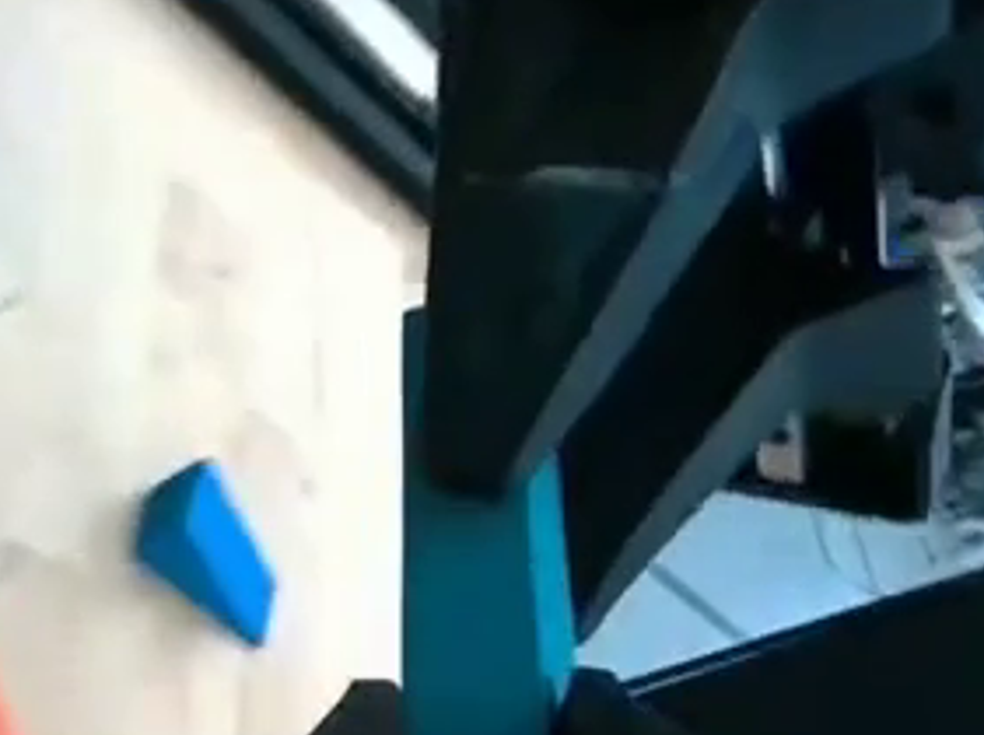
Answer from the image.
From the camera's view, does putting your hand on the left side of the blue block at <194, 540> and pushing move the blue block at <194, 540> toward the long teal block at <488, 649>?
yes

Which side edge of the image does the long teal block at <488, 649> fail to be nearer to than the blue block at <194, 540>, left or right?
left

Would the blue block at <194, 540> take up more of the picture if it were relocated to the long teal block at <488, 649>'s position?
yes

